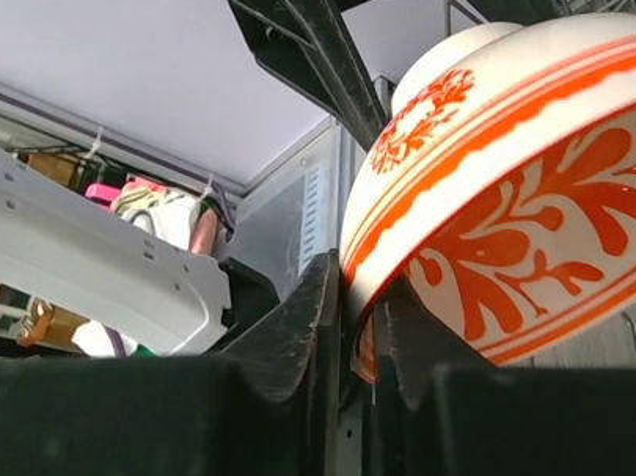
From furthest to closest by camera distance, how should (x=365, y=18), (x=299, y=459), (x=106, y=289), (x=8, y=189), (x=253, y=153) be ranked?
(x=253, y=153) → (x=365, y=18) → (x=106, y=289) → (x=8, y=189) → (x=299, y=459)

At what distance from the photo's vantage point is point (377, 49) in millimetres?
615

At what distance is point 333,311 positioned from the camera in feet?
0.36

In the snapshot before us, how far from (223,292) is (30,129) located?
0.41 m

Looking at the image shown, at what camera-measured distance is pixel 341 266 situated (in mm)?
129

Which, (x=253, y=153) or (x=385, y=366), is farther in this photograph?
(x=253, y=153)

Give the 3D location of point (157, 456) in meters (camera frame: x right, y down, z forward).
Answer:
(-0.008, 0.011, 0.033)

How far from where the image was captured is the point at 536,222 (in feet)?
0.55

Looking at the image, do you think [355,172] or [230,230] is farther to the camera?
[230,230]

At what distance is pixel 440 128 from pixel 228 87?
0.60m

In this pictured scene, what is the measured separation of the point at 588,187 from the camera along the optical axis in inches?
6.45

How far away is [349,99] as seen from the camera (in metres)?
0.16

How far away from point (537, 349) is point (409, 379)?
116 millimetres

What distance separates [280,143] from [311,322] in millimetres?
672

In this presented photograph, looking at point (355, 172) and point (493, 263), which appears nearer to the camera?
point (493, 263)

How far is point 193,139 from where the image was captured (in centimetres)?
75.5

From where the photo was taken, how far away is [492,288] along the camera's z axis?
0.569 feet

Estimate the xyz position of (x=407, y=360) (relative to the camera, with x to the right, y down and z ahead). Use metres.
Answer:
(0.012, 0.016, 0.083)

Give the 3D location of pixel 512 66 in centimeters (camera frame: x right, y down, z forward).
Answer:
(3.5, -3.0, 10.5)

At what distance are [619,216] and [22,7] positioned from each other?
0.60 m

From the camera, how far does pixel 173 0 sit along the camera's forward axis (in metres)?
0.58

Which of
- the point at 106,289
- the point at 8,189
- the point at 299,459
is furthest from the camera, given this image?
the point at 106,289

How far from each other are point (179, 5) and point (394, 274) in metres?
0.55
